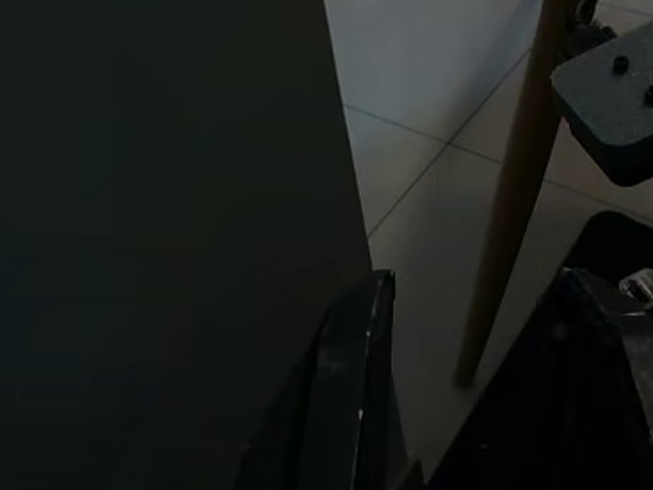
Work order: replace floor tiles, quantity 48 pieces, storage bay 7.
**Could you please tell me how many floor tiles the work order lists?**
The work order lists 48 pieces.

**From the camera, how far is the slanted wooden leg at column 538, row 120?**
about 72.2cm

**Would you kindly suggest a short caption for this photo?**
Dim wrist-camera view beside furniture

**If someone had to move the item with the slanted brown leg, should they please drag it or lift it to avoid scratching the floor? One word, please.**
Lift.

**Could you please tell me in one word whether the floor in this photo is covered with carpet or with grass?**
Tiles.

